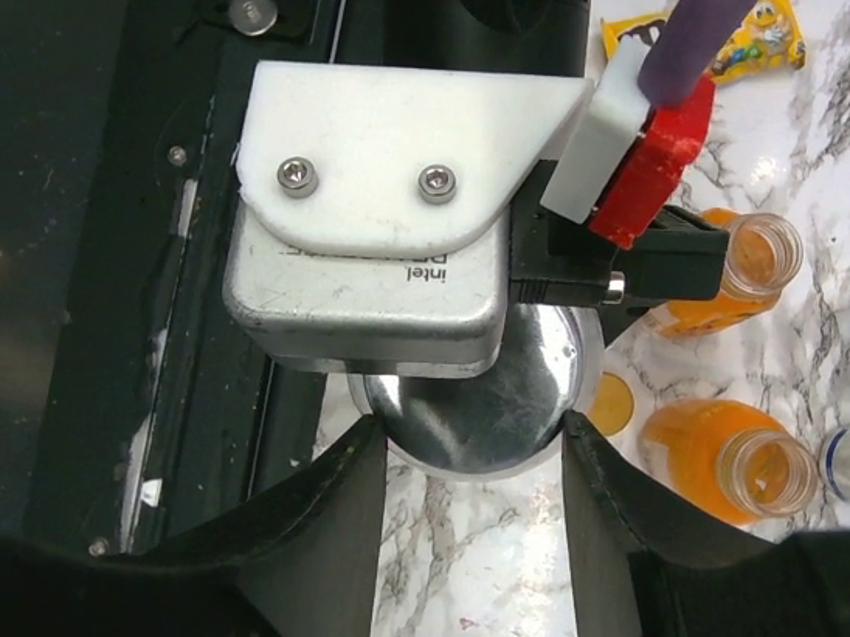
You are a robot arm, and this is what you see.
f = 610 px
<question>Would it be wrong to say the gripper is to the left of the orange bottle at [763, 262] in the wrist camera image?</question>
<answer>no</answer>
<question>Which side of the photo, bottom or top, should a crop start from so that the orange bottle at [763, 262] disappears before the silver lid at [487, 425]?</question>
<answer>top</answer>
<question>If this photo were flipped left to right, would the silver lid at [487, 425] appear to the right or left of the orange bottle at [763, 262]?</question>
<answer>right</answer>
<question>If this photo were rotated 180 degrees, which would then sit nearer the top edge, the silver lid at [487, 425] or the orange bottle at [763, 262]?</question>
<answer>the silver lid</answer>
